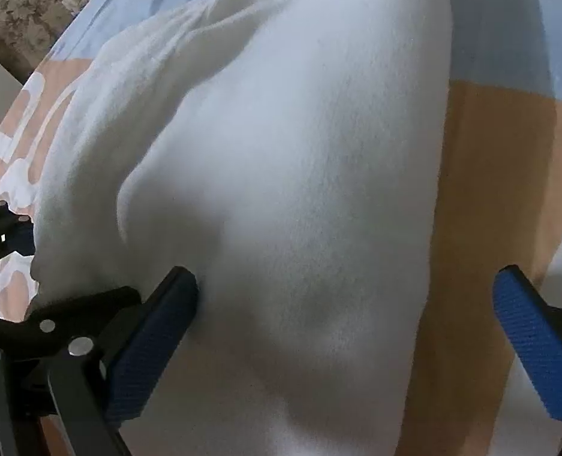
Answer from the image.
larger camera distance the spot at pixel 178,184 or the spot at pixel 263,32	spot at pixel 263,32
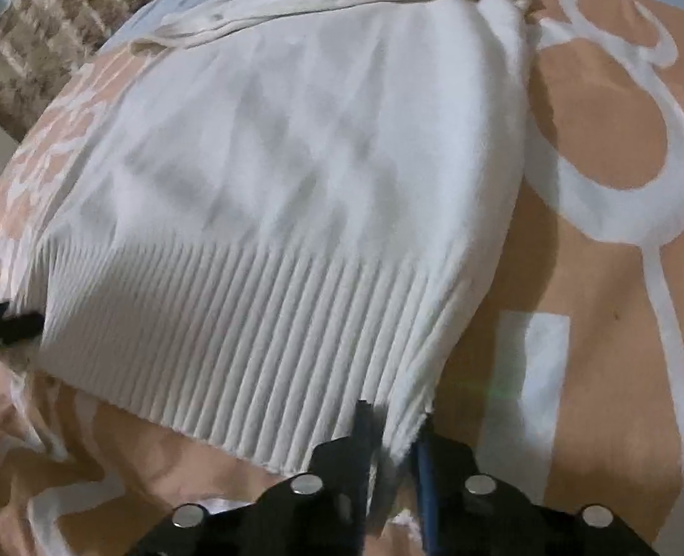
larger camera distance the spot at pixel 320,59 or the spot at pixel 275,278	spot at pixel 320,59
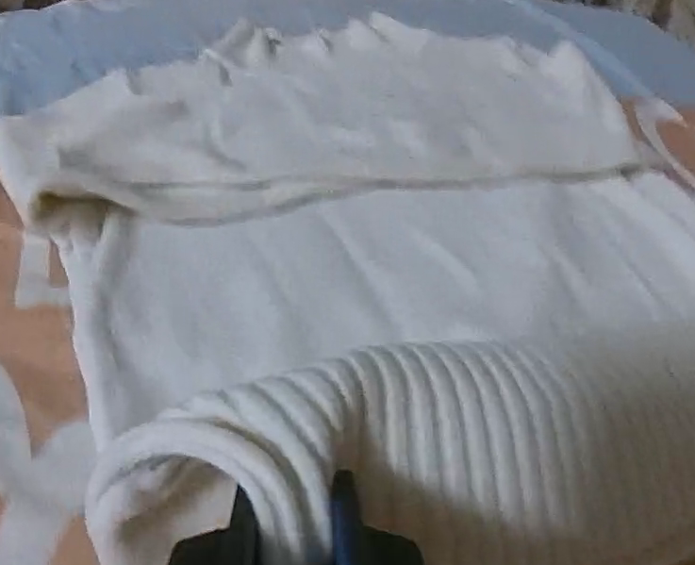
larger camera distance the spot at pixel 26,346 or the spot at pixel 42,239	spot at pixel 42,239
